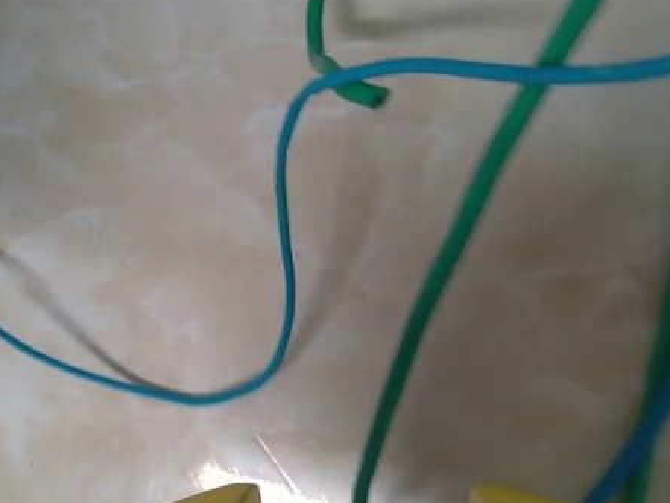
depth to the spot at column 155, row 228: 13 centimetres
the spot at column 654, row 456 camera distance: 10 centimetres
range the spot at column 155, row 228 to the spot at column 654, row 456: 11 centimetres
farther item, the spot at column 634, row 137 vs the spot at column 193, row 449: The spot at column 193, row 449
